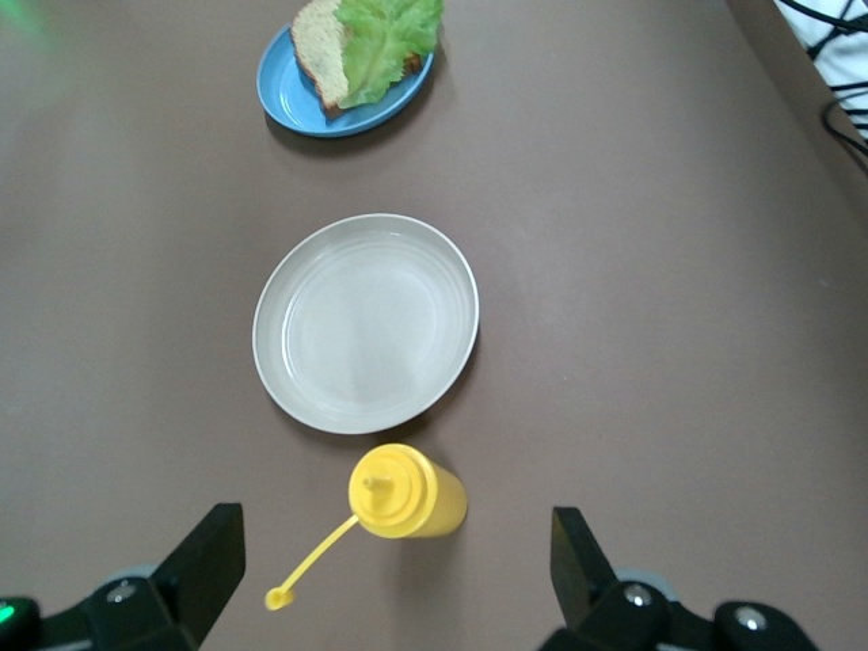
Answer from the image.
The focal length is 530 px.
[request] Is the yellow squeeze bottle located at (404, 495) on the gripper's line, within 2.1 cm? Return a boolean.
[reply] False
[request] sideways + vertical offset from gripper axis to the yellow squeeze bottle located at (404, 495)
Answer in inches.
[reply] Left by 0.2 in, down by 1.3 in
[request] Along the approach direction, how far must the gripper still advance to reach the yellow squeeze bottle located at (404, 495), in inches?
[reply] 3.5 in
